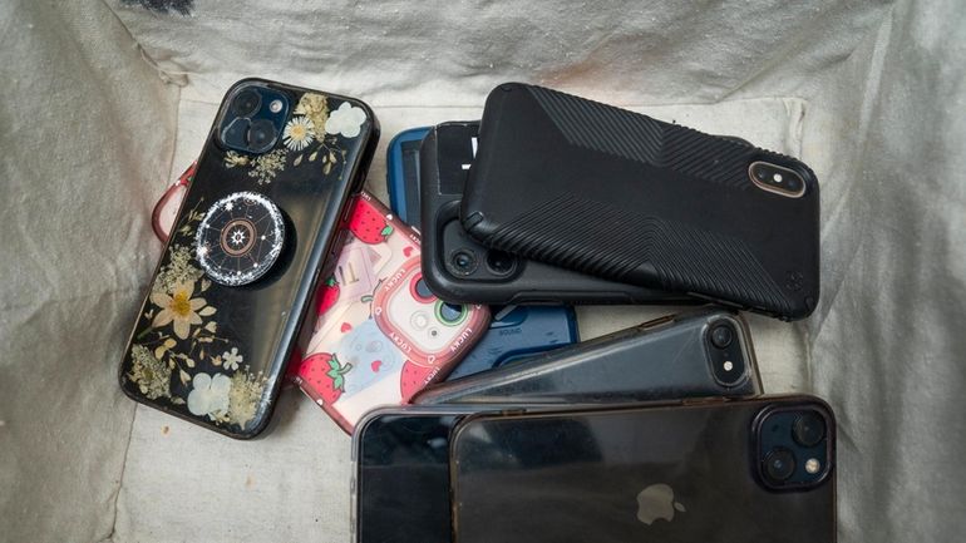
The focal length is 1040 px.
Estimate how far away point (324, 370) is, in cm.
44.3
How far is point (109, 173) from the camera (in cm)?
43.5
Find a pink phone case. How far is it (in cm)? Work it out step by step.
Position in the image: (380, 322)
Edges: (350, 430), (400, 222)
Span in pixels = sqrt((400 - 350)**2 + (430 - 222)**2) = 214 px
Real span ~ 9.2 cm
Depth = focal length * real span / span in pixels = 1040 * 9.2 / 214 = 44.7 cm
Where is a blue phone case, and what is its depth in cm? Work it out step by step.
Position in the image: (502, 327)
Edges: (389, 142), (532, 353)
Span in pixels = sqrt((532 - 389)**2 + (353 - 142)**2) = 255 px
Real span ~ 11.1 cm
Depth = focal length * real span / span in pixels = 1040 * 11.1 / 255 = 45.3 cm
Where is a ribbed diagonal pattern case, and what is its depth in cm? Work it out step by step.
Position in the image: (641, 202)
Edges: (481, 152), (817, 260)
Span in pixels = sqrt((817 - 481)**2 + (260 - 152)**2) = 353 px
Real span ~ 14.4 cm
Depth = focal length * real span / span in pixels = 1040 * 14.4 / 353 = 42.4 cm
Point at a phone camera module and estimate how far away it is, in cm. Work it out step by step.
Position in the image: (254, 119)
Edges: (228, 148), (280, 90)
Span in pixels = sqrt((280 - 228)**2 + (148 - 90)**2) = 78 px
Real span ~ 3.4 cm
Depth = focal length * real span / span in pixels = 1040 * 3.4 / 78 = 45.3 cm
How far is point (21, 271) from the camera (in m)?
0.394
